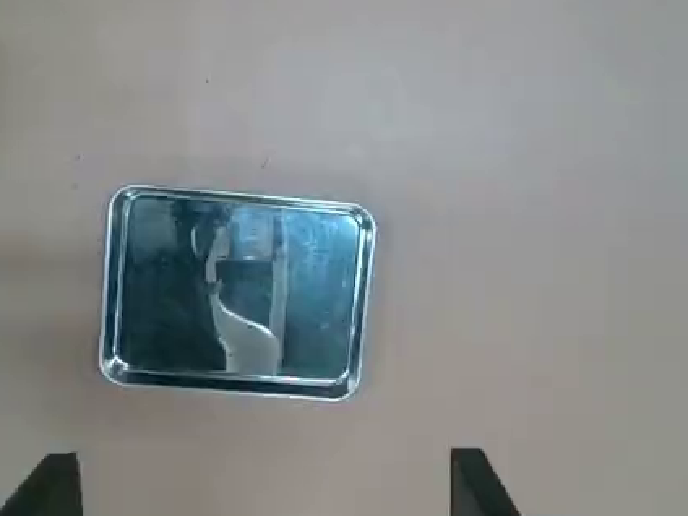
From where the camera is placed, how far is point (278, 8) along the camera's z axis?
1.999 feet

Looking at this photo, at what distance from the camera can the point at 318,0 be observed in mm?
613

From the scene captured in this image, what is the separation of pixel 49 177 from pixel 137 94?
0.12 m

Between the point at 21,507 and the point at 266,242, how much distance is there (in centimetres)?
52.3

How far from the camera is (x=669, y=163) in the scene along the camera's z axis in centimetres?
67.7

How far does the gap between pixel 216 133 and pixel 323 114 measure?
10.9cm

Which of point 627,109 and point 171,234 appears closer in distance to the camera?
point 171,234

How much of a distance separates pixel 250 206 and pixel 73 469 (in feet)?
1.66

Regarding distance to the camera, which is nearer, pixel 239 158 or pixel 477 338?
pixel 239 158

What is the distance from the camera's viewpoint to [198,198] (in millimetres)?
619

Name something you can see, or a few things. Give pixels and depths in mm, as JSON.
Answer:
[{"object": "untouched metal tray", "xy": [239, 294], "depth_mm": 637}]

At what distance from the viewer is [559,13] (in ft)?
2.11

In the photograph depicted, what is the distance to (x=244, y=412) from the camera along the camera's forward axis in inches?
25.98

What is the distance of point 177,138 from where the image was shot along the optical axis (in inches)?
24.21

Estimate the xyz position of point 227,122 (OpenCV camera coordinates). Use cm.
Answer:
(-11.7, -13.6, 61.9)

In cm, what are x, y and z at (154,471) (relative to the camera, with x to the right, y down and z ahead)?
(-19.9, 22.4, 65.6)

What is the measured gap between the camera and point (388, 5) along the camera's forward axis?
2.039 feet

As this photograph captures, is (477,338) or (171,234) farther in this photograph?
(477,338)
